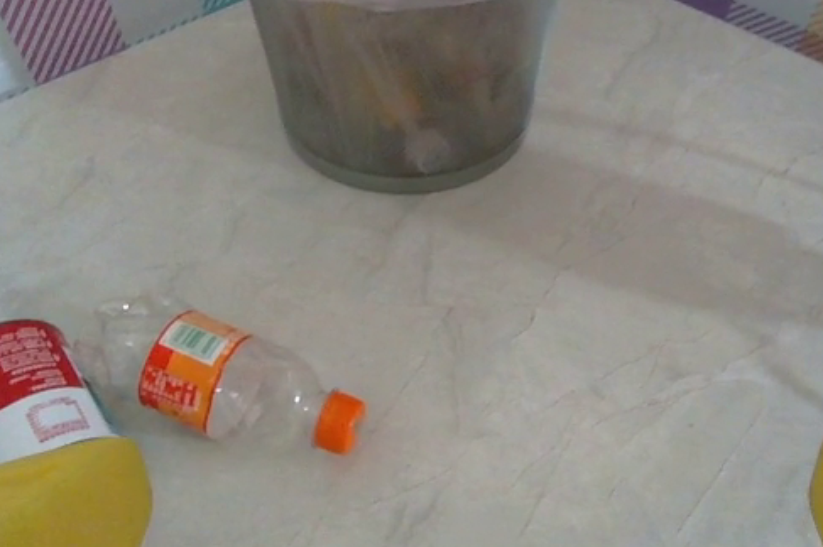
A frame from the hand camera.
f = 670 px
(1) If the camera wanted to lean toward the red-label bottle at <10, 397>, which way would it lean, right or left?
Solution: left
(2) Sweeping your gaze from the left side of the picture, which of the orange-label bottle at <222, 389> or the red-label bottle at <10, 397> would you notice later?
Solution: the orange-label bottle
